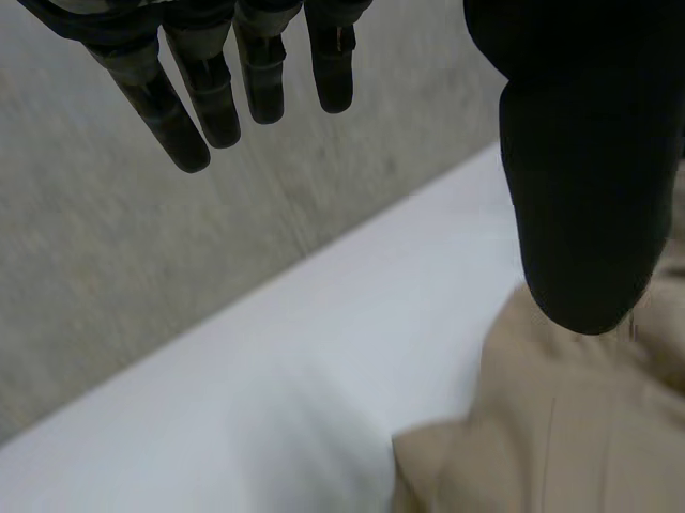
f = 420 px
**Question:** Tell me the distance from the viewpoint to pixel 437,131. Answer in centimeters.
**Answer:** about 75.5 centimeters

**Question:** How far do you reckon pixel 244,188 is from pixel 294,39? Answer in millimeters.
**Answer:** about 218 millimeters

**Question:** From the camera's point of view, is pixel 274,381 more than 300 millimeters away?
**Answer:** yes

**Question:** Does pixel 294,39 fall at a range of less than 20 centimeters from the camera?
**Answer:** no

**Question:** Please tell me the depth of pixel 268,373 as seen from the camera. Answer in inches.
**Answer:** about 18.6 inches

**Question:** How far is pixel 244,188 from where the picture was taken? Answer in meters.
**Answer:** about 0.622 meters

